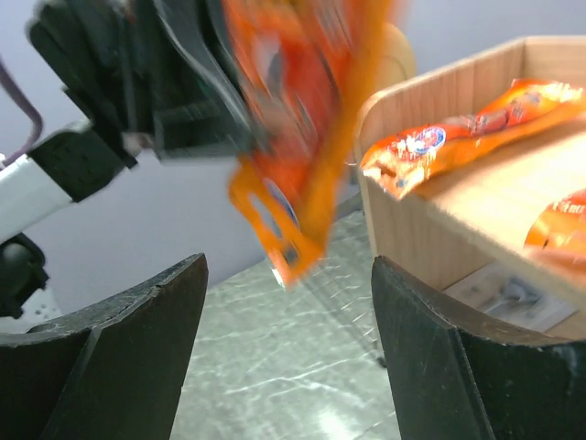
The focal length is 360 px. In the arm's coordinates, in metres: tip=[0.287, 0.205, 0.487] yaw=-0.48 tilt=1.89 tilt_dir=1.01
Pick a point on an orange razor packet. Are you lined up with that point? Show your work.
Orange razor packet: pixel (406, 159)
Going straight down, the gripper lands: below the image
Gap right in the image: about 0.079 m
Gap up in the image: about 0.137 m
Image right, in the arm's axes = (cos(yaw), sin(yaw)) = (cos(-0.48), sin(-0.48)) = (0.887, -0.462)
Image up, in the arm's axes = (-sin(yaw), cos(yaw)) = (0.462, 0.887)
Move = gap right * image right + gap up * image up = 0.079 * (0.887, -0.462) + 0.137 * (0.462, 0.887) = (0.133, 0.085) m
Goal = tip + move = (0.287, 0.205) + (0.133, 0.085) = (0.420, 0.290) m
Length of the move = sqrt(0.133^2 + 0.085^2) = 0.158 m
Lined up (within 0.02 m)? 0.158 >= 0.02, so no
